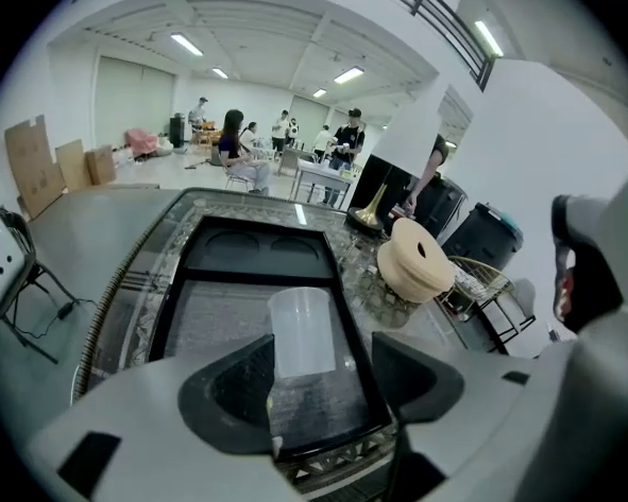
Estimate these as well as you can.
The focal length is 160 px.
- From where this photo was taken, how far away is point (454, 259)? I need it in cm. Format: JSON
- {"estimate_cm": 105.0}
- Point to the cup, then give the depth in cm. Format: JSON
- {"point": [303, 329], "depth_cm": 14.5}
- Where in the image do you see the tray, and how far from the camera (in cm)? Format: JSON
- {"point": [218, 306], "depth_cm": 17.5}
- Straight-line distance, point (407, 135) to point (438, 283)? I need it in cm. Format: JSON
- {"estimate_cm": 35.6}
